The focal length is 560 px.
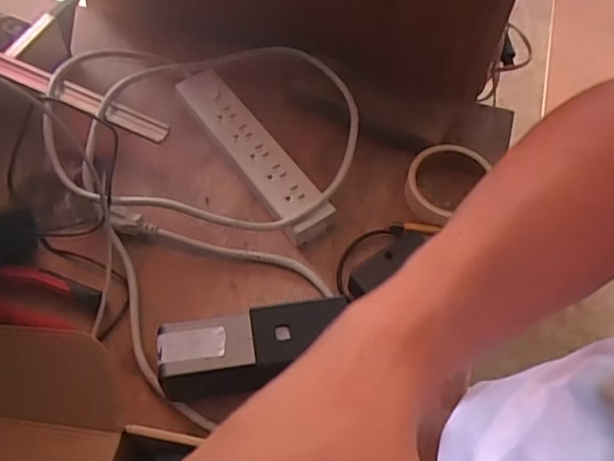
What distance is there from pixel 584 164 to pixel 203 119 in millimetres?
437

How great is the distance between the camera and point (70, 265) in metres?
0.543

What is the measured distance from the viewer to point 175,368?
43.8 centimetres

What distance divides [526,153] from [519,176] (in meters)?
0.021

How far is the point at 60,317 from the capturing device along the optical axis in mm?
502

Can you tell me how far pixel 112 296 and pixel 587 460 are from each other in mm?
412

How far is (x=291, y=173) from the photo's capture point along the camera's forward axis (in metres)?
0.574

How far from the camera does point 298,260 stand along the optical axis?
54.8 centimetres

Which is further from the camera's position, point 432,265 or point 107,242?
point 107,242

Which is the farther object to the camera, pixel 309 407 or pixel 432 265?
pixel 432 265

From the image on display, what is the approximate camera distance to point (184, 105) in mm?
615

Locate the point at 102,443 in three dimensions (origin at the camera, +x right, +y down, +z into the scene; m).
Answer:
(-0.147, 0.153, 0.406)

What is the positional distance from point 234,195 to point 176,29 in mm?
270

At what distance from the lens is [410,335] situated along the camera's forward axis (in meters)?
0.168

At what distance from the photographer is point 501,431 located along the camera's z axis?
36.8 cm

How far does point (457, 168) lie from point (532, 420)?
307 mm

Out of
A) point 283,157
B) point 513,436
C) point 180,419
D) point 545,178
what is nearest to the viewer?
point 545,178

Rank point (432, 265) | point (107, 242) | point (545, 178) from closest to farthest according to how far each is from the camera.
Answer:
point (432, 265) → point (545, 178) → point (107, 242)

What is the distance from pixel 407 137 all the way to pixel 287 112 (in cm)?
13.4

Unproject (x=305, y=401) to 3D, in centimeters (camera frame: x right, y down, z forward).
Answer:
(0.0, 4.6, 15.3)

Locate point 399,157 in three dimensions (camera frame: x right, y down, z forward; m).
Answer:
(0.100, -0.079, 0.612)

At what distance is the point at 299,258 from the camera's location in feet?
1.801

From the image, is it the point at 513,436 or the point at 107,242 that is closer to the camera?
the point at 513,436
